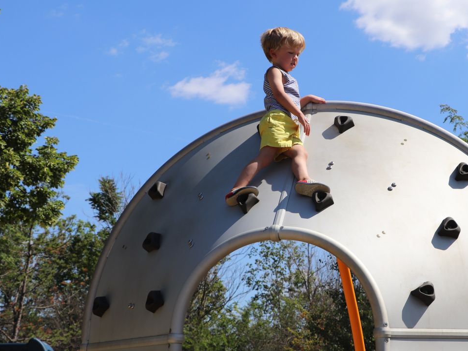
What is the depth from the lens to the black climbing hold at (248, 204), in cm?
378.9
